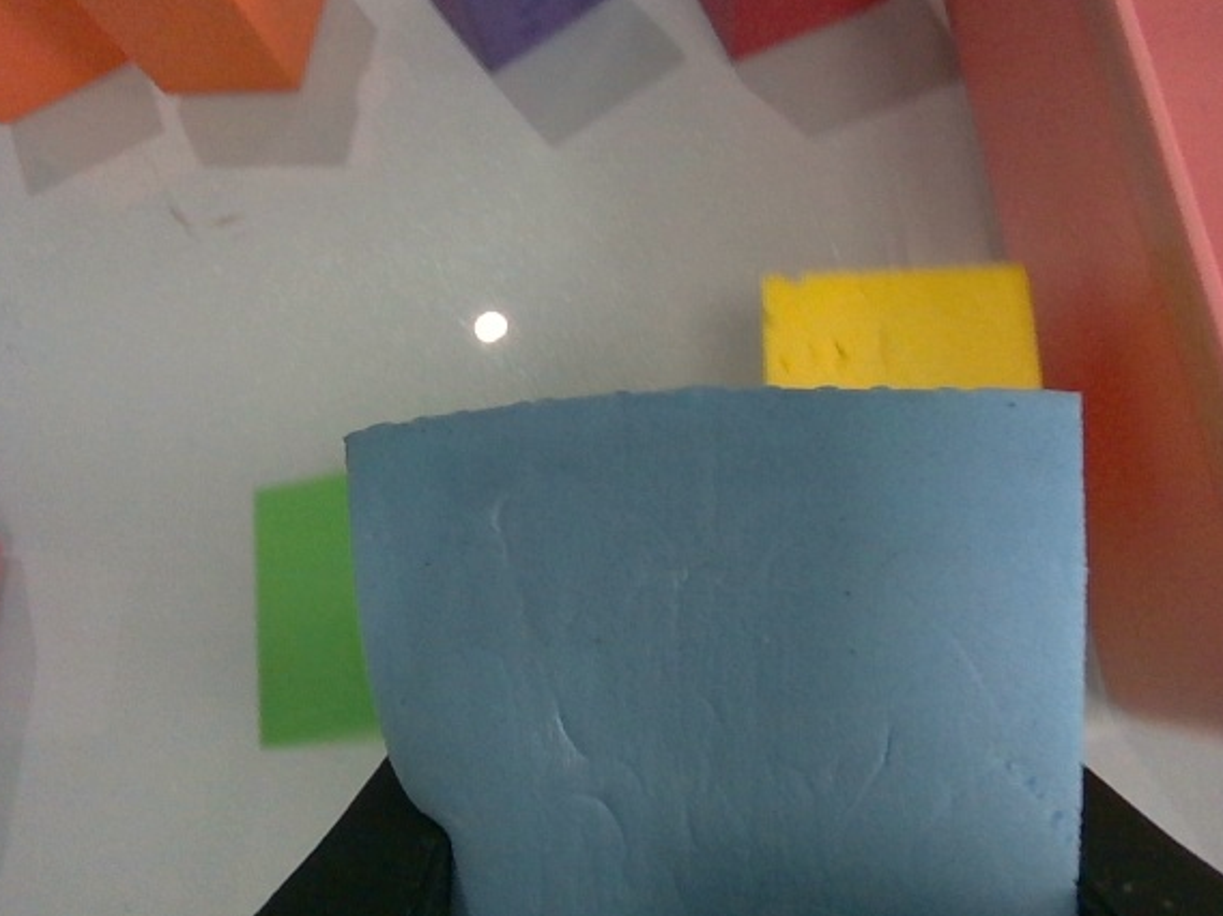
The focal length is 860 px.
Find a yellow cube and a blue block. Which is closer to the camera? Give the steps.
Yellow cube: at (929, 325), depth ≈ 19.5 cm
Blue block: at (725, 656), depth ≈ 6.4 cm
Comparison: 6.4 < 19.5
Closer to the camera: blue block
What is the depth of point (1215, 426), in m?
0.143
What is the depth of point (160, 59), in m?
0.319
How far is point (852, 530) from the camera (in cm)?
6.3
